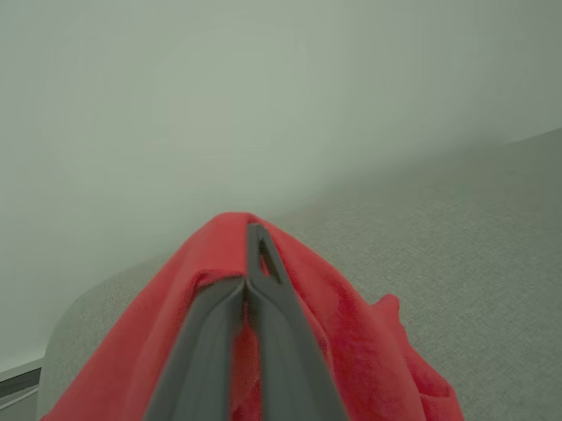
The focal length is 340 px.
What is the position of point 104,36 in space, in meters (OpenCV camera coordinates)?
(-0.153, -0.153, 0.272)

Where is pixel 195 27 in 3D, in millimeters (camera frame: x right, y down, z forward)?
(-79, -172, 304)

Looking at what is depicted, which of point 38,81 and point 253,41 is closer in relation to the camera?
point 38,81

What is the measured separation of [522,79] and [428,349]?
1.622ft

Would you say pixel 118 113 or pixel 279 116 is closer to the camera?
pixel 118 113

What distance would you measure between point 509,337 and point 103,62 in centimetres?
39.5

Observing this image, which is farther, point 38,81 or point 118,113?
point 118,113

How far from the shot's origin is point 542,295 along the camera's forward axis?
0.968 feet

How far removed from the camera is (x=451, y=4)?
407mm

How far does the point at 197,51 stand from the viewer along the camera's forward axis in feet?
1.036

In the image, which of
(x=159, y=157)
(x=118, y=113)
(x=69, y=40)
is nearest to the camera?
(x=69, y=40)

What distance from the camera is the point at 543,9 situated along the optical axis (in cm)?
47.8

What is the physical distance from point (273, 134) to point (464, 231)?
225mm

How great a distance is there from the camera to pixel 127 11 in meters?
0.271

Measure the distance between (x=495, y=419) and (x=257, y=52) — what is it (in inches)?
13.79

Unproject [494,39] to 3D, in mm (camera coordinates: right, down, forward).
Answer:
(278, -224, 471)

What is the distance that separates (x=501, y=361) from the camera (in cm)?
24.8

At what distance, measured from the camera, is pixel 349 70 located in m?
0.400

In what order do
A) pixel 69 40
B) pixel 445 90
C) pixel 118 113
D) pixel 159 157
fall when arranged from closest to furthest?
1. pixel 69 40
2. pixel 118 113
3. pixel 159 157
4. pixel 445 90

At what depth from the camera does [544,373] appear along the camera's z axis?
243 mm

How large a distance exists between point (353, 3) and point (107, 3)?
24.2 centimetres

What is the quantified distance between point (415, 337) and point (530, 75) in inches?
19.90

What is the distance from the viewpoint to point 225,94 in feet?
1.161
